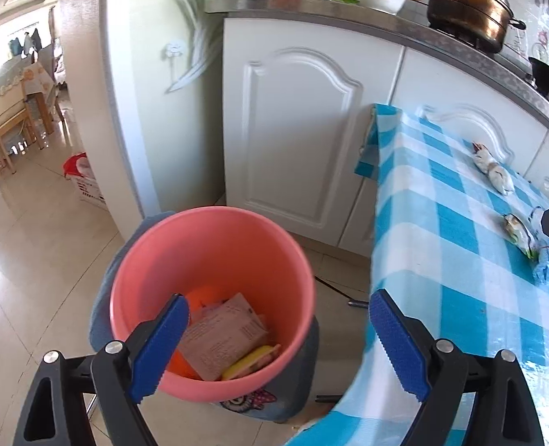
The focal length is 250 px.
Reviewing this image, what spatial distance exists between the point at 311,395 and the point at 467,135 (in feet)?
2.517

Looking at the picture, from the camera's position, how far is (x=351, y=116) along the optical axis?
0.508m

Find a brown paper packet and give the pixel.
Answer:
(221, 336)

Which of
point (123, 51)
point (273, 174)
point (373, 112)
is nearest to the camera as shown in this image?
point (123, 51)

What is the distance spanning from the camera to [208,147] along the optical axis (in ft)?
2.535

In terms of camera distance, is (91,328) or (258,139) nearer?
(91,328)

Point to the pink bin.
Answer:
(213,303)

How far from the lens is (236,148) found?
687 mm

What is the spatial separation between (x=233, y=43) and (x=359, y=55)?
0.943 ft

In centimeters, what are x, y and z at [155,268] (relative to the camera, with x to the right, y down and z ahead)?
(-15.4, 5.8, 29.6)

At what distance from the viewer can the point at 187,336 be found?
0.339 metres

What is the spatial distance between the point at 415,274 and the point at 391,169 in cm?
17.6

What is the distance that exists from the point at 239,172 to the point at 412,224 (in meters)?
0.607

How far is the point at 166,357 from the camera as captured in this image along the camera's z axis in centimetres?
8.1

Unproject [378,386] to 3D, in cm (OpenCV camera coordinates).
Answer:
(6.1, 9.7, 11.6)

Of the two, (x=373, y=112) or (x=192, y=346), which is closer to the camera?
(x=192, y=346)

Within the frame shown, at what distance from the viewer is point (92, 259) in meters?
0.802

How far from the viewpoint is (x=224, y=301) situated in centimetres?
43.5

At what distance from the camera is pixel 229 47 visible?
484 millimetres
